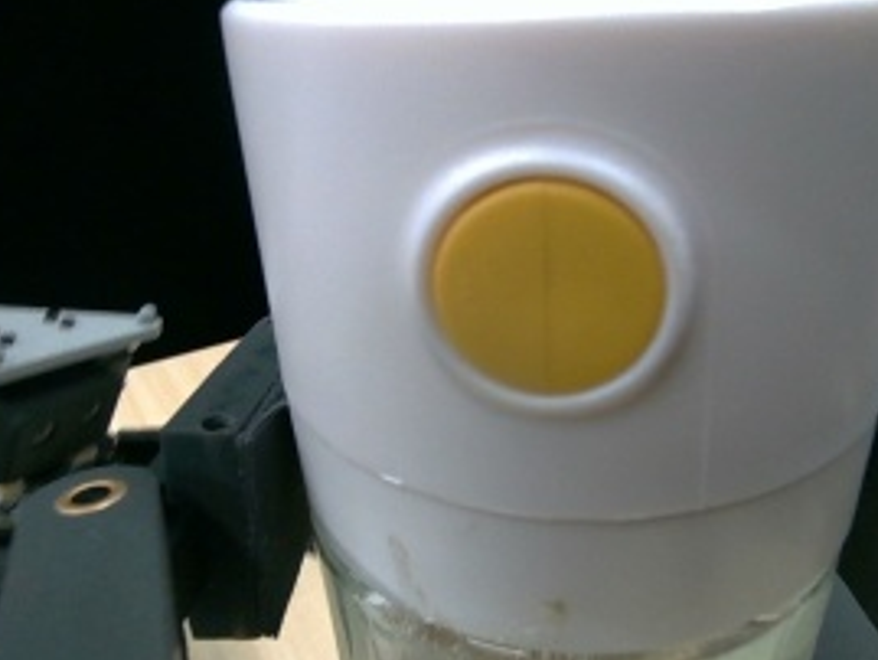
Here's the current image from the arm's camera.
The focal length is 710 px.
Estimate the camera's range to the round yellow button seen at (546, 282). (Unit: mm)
51 millimetres
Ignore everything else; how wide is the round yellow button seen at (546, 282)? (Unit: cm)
1.7 centimetres
